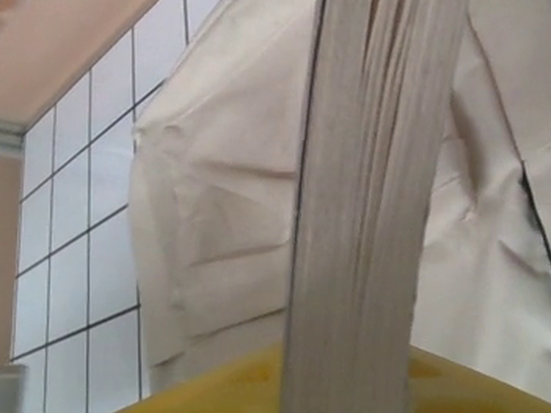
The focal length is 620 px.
Question: Can you tell me whether pixel (201, 179) or pixel (468, 311) is closer to the camera? Use a full sentence.
Answer: Of the two, pixel (201, 179) and pixel (468, 311), the one nearest the camera is pixel (468, 311).

Question: depth from camera for pixel (85, 264)
Use a full sentence.
Answer: In camera coordinates, pixel (85, 264) has a depth of 66.3 cm.

Question: Of pixel (353, 167) and pixel (473, 250), which lies nearer to the camera? Use a full sentence.
Answer: Of pixel (473, 250) and pixel (353, 167), the one nearer the lens is pixel (353, 167).

Question: I want to know how far pixel (281, 195) is from the camera. Use a full sentence.
Answer: Relative to the camera, pixel (281, 195) sits at a depth of 39.4 cm.

